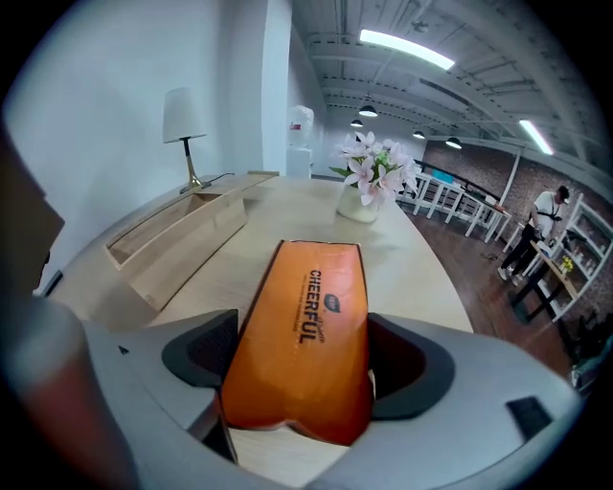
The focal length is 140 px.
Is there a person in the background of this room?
Yes, over on the right.
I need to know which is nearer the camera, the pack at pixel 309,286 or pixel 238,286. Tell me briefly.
Closer: the pack at pixel 309,286
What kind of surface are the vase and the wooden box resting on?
They are on a light wood-toned tabletop.
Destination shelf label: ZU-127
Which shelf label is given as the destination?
The destination shelf label is ZU-127.
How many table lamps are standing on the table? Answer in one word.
One
